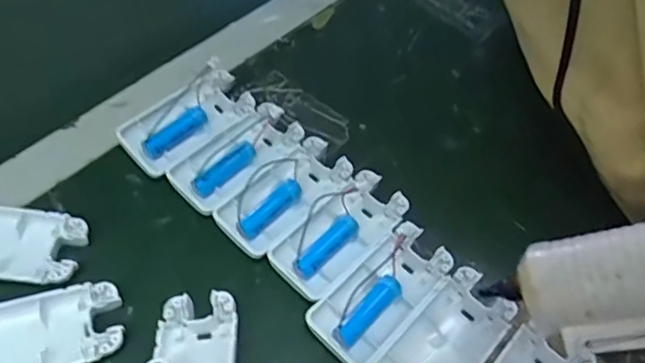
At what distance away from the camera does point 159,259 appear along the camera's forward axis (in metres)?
0.340

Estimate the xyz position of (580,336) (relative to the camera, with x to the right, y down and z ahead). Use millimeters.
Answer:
(108, 65, 221)

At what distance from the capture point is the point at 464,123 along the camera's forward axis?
408 mm

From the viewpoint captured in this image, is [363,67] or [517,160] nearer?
[517,160]

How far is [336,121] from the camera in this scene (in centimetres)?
40.1

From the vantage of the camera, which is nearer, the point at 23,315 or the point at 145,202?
the point at 23,315

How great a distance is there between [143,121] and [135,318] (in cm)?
13.3

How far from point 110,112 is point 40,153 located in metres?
0.056

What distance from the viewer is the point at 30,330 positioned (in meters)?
0.297

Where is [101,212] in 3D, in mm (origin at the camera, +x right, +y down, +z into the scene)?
(-147, 21, 349)

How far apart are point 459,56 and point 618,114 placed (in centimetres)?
16.0

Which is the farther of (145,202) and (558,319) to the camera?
(145,202)

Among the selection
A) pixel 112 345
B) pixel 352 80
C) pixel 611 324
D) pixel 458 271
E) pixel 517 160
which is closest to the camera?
pixel 611 324

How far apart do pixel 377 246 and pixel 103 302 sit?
0.166 meters

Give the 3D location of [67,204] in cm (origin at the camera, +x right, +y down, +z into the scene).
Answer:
(-16.8, 1.5, 34.7)

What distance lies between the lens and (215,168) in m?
0.351

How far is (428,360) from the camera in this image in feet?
1.005

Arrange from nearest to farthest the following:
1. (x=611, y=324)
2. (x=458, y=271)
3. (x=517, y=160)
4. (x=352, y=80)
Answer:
(x=611, y=324)
(x=458, y=271)
(x=517, y=160)
(x=352, y=80)

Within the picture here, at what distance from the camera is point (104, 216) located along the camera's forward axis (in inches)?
13.73

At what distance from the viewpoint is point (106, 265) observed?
0.335m

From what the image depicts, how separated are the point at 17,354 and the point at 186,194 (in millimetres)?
131

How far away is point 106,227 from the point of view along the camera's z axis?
1.137ft

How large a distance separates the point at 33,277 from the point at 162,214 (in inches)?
3.29
